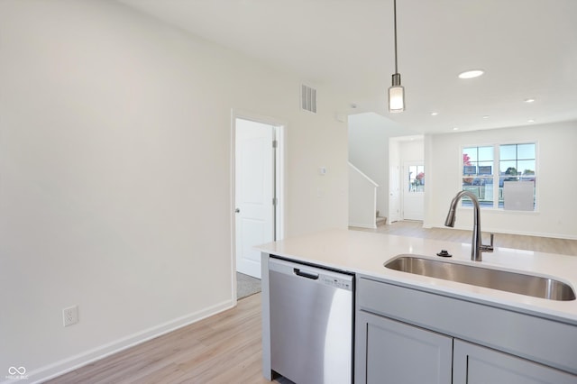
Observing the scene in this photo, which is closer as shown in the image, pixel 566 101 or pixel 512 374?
pixel 512 374

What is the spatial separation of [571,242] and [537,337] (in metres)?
7.34

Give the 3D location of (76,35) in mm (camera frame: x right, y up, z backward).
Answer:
(-1435, 1058, -2016)

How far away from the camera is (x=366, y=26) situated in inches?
98.0

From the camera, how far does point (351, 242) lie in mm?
2078

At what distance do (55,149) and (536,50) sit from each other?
4224 millimetres

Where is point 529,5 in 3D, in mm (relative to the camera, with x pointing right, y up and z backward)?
(1774, 1370, -2193)

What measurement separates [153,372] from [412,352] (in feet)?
5.52

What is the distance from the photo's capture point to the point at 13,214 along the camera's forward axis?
5.90 ft

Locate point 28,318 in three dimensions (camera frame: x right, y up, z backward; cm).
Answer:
(-161, -79, -185)

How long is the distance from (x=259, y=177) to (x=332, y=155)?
1204mm

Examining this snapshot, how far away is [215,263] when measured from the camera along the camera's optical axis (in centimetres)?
289

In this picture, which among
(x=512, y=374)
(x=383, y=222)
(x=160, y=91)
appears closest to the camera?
(x=512, y=374)

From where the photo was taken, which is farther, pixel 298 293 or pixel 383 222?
pixel 383 222

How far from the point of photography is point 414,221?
9328mm

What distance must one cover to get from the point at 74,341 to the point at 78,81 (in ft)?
5.80

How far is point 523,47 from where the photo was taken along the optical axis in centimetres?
285

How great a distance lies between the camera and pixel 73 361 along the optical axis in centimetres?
203

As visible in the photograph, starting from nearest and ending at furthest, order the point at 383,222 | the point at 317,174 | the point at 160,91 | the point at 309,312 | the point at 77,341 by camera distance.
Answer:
the point at 309,312, the point at 77,341, the point at 160,91, the point at 317,174, the point at 383,222

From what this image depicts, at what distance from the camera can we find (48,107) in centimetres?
191

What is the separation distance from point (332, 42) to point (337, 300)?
2331mm

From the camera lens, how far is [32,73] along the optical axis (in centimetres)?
185

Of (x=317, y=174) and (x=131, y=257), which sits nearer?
(x=131, y=257)
